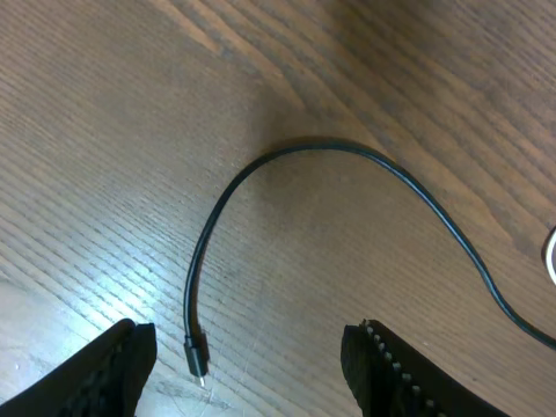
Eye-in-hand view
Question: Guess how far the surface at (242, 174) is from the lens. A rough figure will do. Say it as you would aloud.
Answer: nine inches

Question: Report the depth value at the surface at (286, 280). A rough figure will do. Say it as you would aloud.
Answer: nine inches

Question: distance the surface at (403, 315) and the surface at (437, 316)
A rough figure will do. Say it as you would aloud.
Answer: one inch

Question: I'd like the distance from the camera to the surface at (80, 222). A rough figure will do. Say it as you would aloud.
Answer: eight inches

